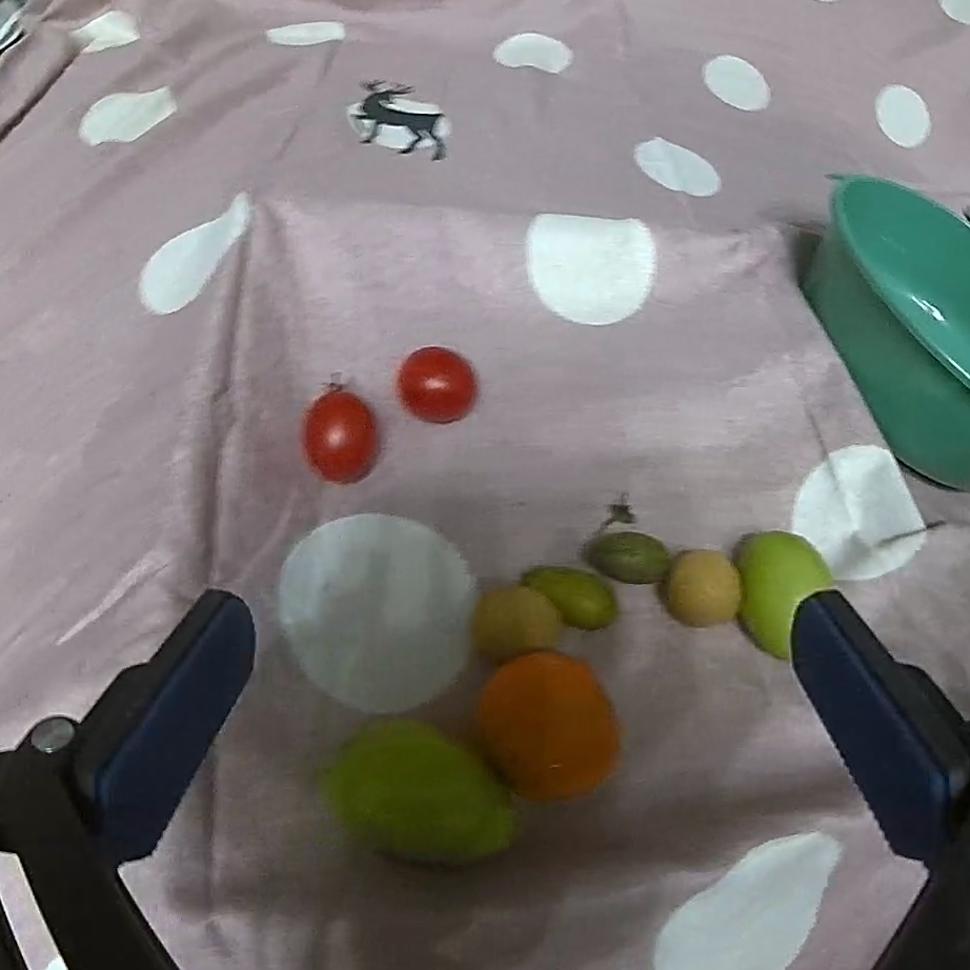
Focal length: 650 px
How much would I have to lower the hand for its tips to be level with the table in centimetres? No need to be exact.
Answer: Approx. 8 cm
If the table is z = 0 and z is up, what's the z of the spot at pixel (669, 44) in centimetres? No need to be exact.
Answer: Approx. 3 cm
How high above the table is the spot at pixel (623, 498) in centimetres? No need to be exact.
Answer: Approx. 0 cm
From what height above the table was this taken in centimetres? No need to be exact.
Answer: Approx. 20 cm
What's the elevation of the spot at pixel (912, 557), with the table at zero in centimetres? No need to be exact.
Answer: Approx. 3 cm
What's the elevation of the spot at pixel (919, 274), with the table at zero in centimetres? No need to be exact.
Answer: Approx. 3 cm
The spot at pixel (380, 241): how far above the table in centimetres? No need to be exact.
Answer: Approx. 2 cm
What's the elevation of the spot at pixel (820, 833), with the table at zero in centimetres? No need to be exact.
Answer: Approx. 3 cm
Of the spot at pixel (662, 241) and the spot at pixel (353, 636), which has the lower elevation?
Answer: The spot at pixel (353, 636)
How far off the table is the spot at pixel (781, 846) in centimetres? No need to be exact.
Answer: Approx. 3 cm
